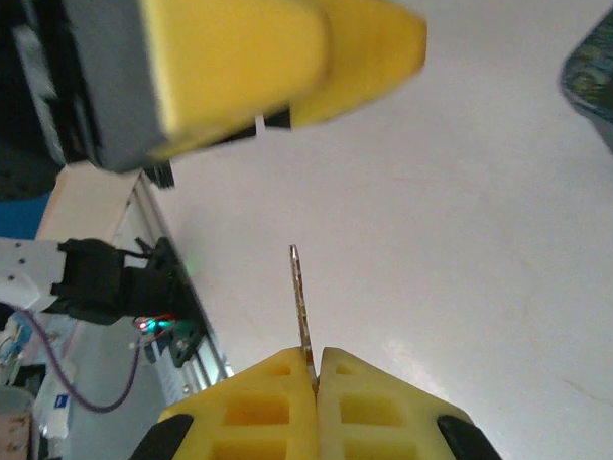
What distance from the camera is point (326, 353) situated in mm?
89

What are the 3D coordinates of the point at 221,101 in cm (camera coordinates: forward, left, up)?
(8.4, 1.8, 2.7)

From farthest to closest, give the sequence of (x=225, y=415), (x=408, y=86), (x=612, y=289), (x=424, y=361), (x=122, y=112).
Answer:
(x=408, y=86) → (x=424, y=361) → (x=612, y=289) → (x=122, y=112) → (x=225, y=415)

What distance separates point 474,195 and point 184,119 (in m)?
0.212

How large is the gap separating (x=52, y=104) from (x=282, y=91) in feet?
0.273

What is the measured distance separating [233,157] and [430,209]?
295 mm

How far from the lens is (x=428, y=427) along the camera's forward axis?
61 millimetres

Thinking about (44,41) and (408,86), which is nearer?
(44,41)

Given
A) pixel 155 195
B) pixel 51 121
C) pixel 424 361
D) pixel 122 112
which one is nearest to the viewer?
pixel 122 112

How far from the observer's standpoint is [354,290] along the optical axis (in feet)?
1.004

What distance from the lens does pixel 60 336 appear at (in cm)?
81.9

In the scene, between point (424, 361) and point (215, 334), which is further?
point (215, 334)

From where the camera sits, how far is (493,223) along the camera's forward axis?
238 mm

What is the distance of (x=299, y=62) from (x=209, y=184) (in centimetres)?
46.3

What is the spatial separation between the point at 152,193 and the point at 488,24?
570mm

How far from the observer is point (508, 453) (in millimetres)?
206

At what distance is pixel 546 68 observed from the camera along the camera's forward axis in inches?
9.17

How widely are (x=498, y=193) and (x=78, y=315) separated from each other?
0.430m

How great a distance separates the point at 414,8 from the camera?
322 millimetres

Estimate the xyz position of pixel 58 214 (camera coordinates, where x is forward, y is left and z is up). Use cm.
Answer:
(71.9, 45.1, 2.8)

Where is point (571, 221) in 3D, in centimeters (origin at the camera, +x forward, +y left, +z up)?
(20.7, -14.0, 0.5)

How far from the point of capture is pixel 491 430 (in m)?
0.214

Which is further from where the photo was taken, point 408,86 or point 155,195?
point 155,195
